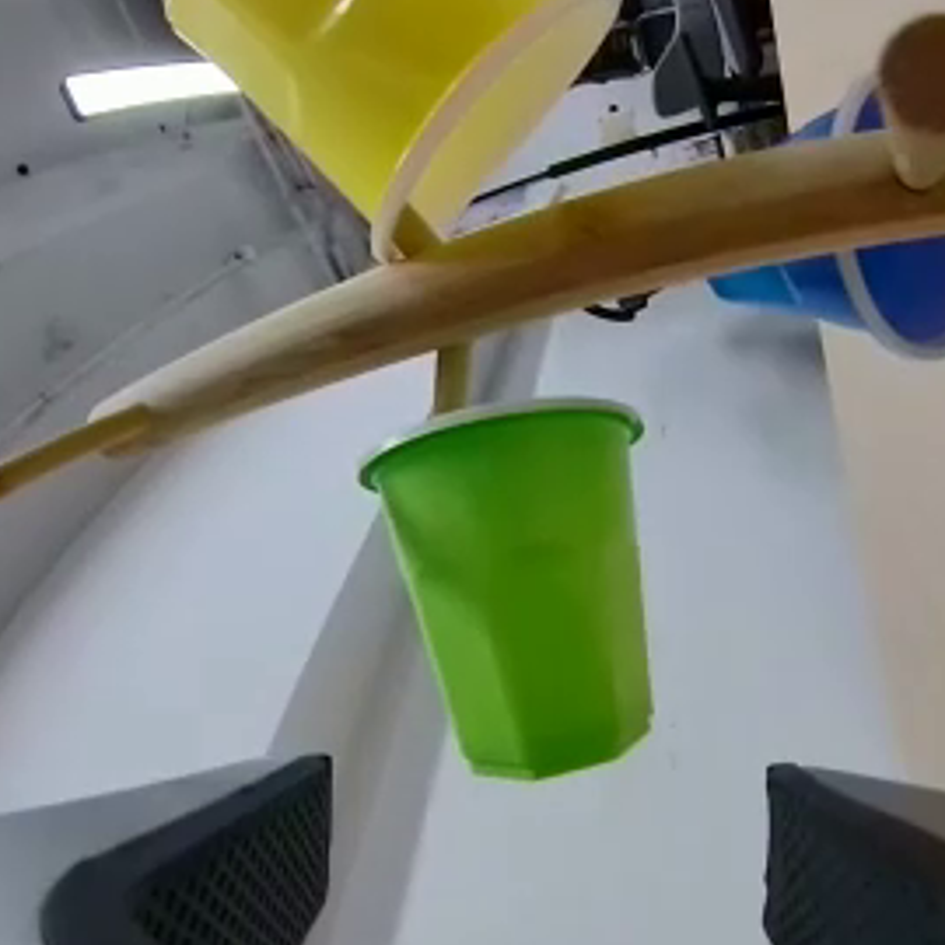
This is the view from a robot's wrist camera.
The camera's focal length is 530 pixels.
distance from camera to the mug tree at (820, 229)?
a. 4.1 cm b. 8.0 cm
b

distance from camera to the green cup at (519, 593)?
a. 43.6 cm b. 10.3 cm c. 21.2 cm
b

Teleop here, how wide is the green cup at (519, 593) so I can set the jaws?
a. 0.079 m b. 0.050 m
b

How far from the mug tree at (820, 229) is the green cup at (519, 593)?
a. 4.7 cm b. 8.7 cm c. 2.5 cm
b

